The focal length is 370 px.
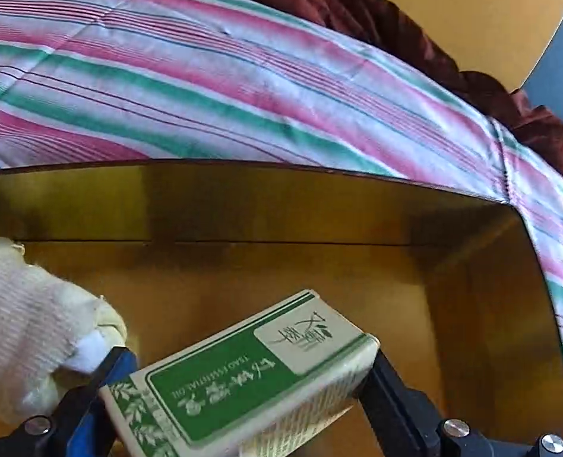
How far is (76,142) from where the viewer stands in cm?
17.1

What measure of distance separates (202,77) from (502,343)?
0.231 metres

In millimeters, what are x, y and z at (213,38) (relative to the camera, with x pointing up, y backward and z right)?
(142, -241, -47)

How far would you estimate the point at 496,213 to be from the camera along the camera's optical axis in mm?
154

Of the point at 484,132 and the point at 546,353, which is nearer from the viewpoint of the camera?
the point at 546,353

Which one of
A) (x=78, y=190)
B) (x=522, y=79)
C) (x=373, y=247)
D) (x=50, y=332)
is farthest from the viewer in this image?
(x=522, y=79)

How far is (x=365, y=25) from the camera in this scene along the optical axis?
357mm

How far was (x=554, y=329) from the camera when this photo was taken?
12.4 centimetres

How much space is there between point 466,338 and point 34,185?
210 mm

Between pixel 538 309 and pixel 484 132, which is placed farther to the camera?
pixel 484 132

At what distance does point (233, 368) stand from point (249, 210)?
7.2 centimetres

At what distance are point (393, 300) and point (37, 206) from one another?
16.3 cm

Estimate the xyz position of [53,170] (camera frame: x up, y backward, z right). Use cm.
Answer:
(2.1, -10.6, -7.7)

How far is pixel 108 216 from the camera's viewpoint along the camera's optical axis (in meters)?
0.132

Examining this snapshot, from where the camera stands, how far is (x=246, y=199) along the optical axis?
0.452 ft

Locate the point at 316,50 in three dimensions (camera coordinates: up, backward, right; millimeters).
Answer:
(140, -262, 30)

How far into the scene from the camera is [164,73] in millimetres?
211

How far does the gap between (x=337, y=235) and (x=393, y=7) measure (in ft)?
1.121

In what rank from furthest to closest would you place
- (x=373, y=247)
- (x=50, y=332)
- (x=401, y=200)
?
(x=373, y=247), (x=401, y=200), (x=50, y=332)

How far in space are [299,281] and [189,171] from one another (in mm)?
70

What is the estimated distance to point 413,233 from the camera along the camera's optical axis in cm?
17.0

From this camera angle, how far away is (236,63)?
230 millimetres

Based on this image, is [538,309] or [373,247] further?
[373,247]
